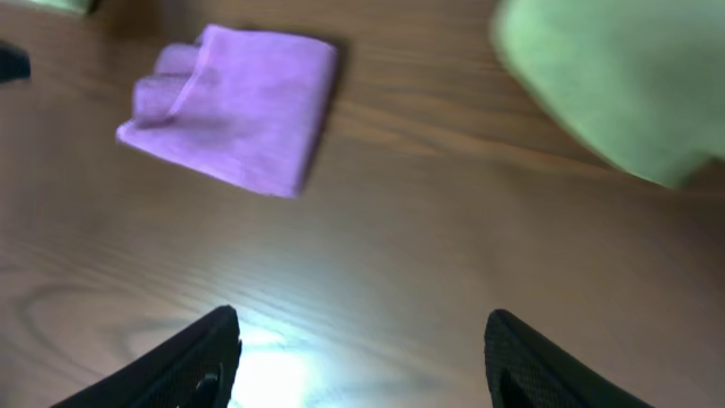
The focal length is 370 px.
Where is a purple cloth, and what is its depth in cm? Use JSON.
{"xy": [230, 102], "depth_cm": 31.1}
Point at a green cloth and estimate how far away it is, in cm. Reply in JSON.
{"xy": [615, 60], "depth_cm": 27.8}
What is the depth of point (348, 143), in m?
0.327
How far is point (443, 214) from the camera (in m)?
0.308
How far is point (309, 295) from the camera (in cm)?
31.5
